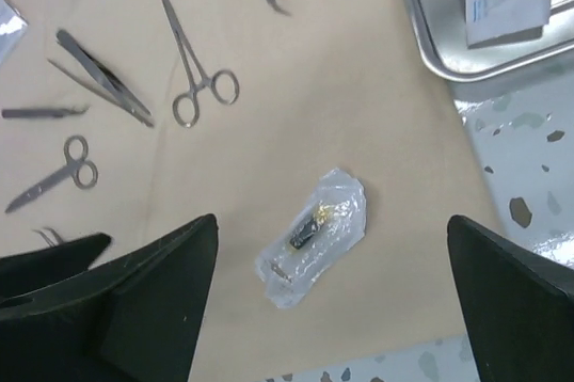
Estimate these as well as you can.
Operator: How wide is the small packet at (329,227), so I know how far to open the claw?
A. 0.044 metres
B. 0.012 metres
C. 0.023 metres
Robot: A.
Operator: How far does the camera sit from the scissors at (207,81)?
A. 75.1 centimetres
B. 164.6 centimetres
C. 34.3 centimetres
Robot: C.
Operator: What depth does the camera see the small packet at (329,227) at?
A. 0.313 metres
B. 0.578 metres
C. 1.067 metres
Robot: A.
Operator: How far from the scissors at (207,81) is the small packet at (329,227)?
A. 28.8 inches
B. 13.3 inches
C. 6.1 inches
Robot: C.
